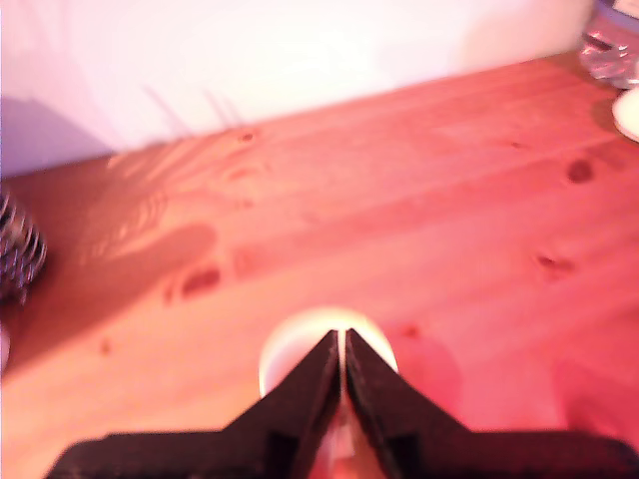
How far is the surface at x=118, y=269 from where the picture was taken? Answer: Roughly 42.1 cm.
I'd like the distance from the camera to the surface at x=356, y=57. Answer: Depth: 53.7 cm.
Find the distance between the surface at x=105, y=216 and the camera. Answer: 46.6 cm or so.
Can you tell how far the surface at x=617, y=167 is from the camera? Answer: Its depth is about 48.2 cm.
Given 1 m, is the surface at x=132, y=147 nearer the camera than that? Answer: yes
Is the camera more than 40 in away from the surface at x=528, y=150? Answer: no
